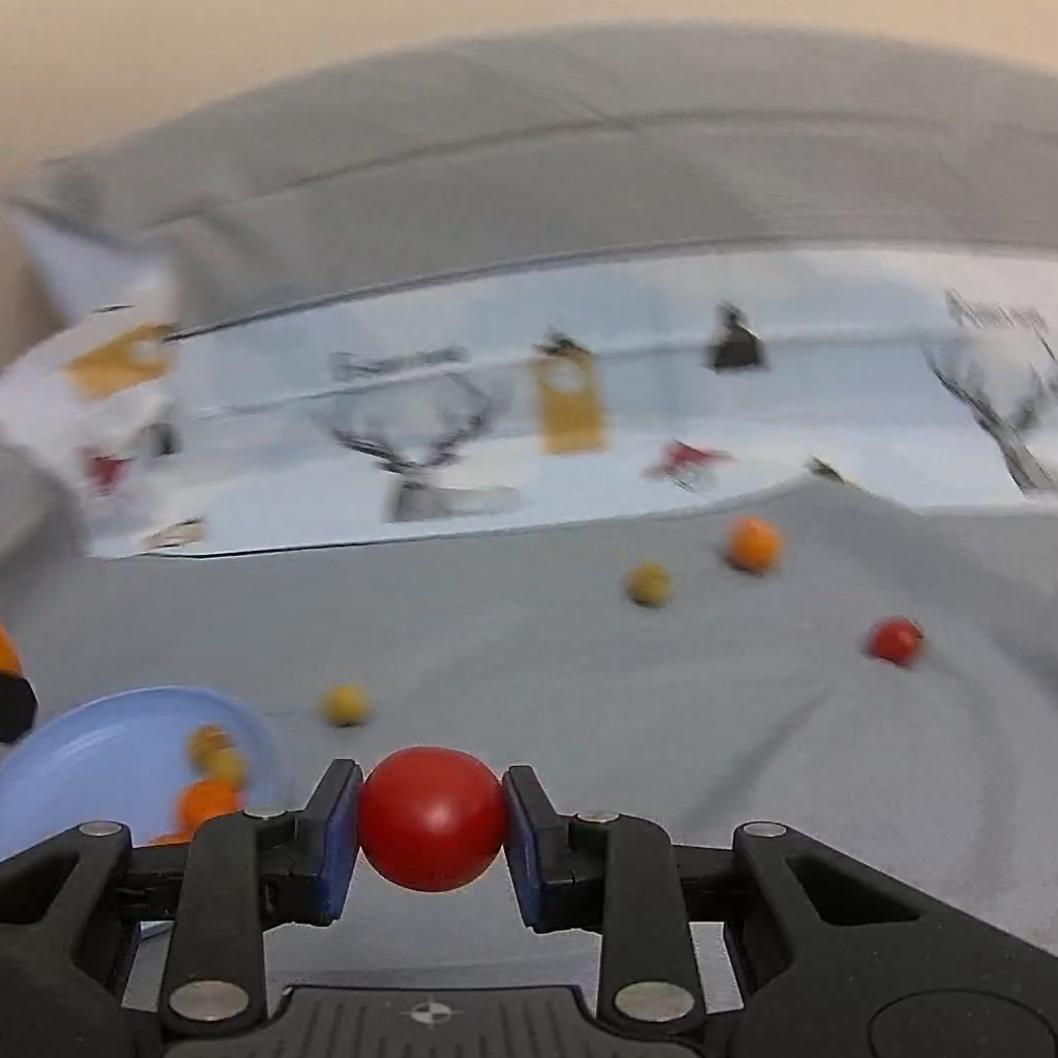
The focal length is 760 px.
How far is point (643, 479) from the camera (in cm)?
63.1
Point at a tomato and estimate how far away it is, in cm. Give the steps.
Location: (434, 819)
Endpoints: (432, 747), (432, 892)
Size in the image = 892 − 747 = 145 px
True size ≈ 2.5 cm
Distance from the camera = focal length × true size / size in the image = 760 × 2.5 / 145 = 13.1 cm
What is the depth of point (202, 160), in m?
0.64
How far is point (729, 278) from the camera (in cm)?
60.0
